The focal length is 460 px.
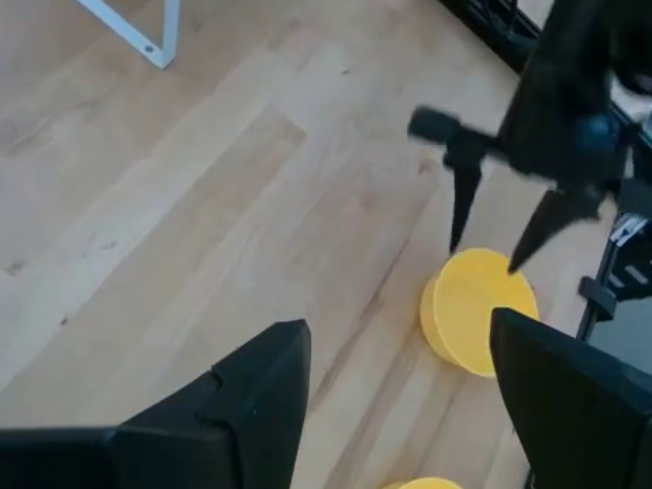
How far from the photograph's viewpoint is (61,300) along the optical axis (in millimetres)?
340

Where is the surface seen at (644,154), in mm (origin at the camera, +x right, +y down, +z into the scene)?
(447, -127, 608)

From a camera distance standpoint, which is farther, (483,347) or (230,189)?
(483,347)

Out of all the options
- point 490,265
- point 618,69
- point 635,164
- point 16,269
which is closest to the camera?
point 618,69

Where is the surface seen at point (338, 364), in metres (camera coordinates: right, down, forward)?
(0.012, 0.104, 0.398)

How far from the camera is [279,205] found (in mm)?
419

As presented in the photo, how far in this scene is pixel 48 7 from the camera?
0.39 meters

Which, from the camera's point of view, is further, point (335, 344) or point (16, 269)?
point (335, 344)

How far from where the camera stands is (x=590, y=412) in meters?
0.07

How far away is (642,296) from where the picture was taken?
741mm

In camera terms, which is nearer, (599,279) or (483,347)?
(483,347)

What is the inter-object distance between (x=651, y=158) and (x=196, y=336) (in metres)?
0.62

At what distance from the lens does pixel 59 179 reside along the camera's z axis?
36.1 cm

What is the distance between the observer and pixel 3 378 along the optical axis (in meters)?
0.32

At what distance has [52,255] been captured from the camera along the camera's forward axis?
1.136 ft

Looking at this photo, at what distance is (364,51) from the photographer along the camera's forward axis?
0.50 meters

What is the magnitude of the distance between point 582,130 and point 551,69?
5.2 centimetres

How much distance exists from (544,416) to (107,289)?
34.0cm

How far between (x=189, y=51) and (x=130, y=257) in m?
0.20

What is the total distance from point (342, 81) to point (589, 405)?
0.46 metres

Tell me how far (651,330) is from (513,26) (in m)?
1.77

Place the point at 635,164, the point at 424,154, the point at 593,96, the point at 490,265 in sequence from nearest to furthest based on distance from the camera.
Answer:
the point at 593,96 → the point at 490,265 → the point at 424,154 → the point at 635,164

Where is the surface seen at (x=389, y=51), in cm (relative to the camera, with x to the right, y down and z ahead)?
(7.3, -22.0, 51.5)
